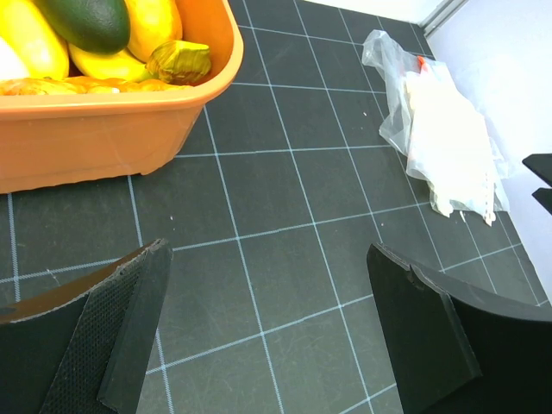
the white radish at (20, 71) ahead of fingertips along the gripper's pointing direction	15 centimetres
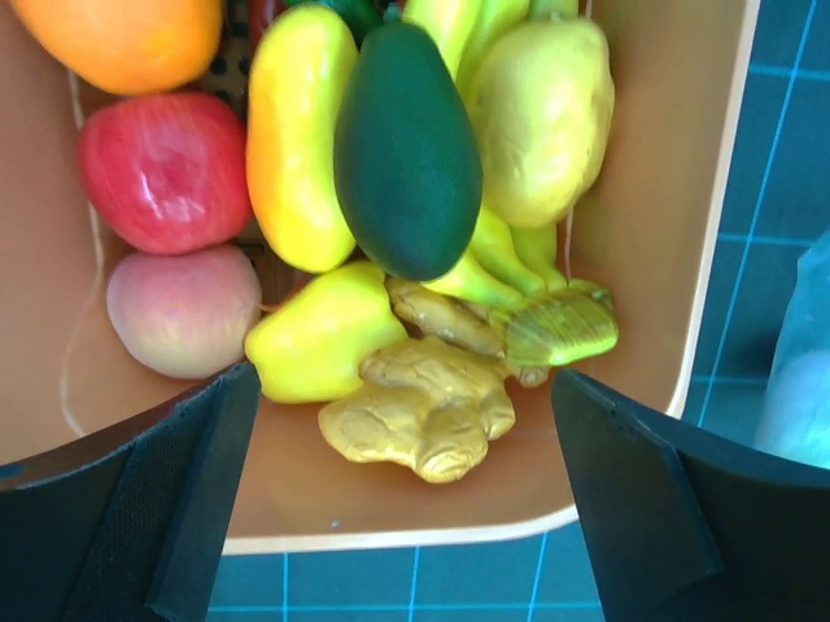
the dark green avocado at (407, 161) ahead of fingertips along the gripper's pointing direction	7 centimetres
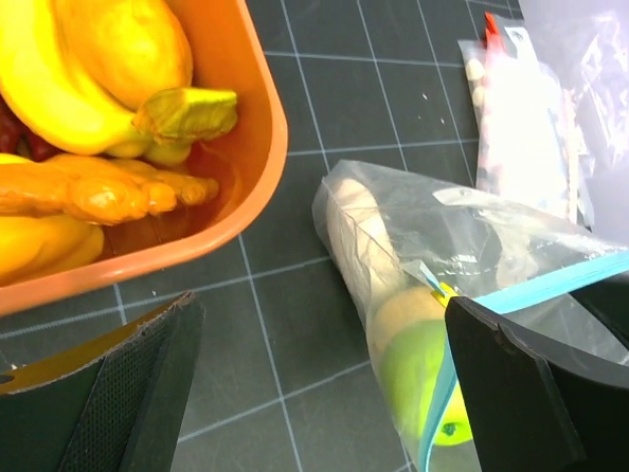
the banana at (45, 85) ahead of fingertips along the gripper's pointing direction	13 centimetres
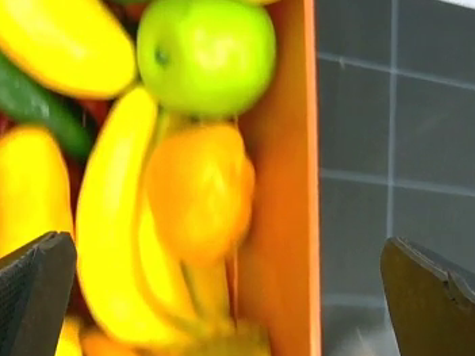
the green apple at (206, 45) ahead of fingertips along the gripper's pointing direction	15 centimetres
